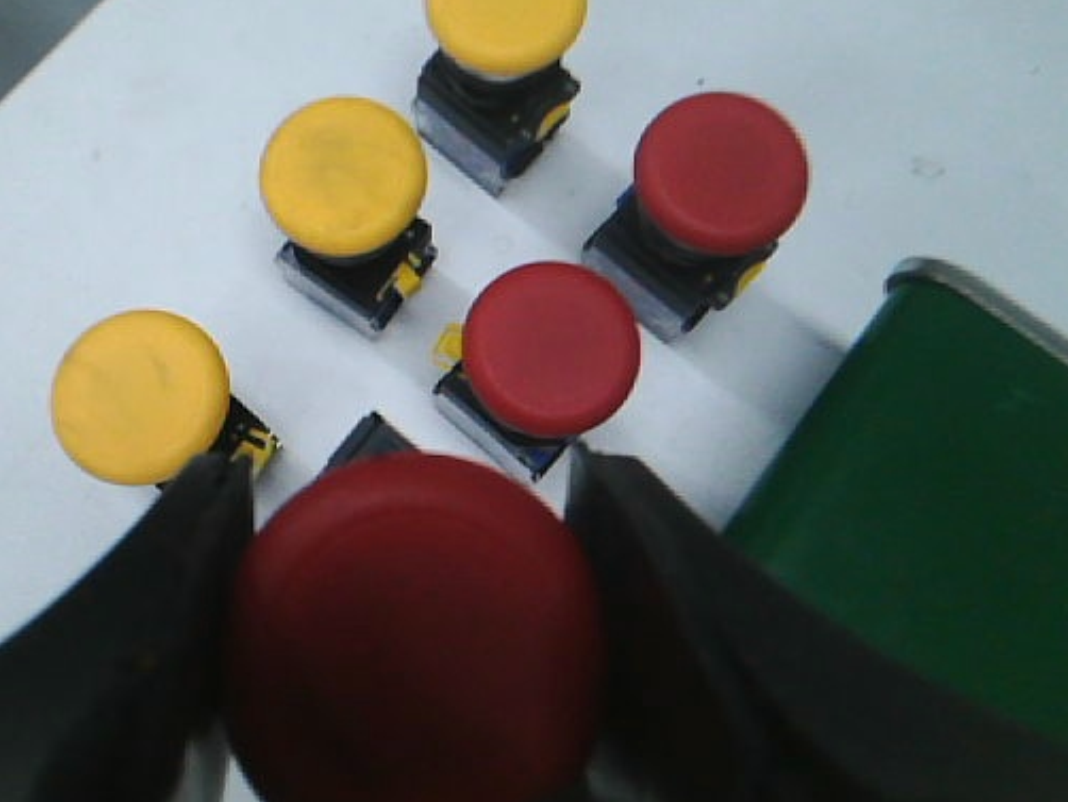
Does the yellow button near (141,383) have a width below 2 in? Return a boolean.
true
Measured against the yellow button near (141,383), does the red button near (415,639) sit left or right in the frame?
right
Which way in the image, up or down, should the robot move the red button near (415,639) to put it at the yellow button near (141,383)?
up
The red button near (415,639) stays put; to reach it, must the yellow button near (141,383) move farther from the camera or closer to it?
closer
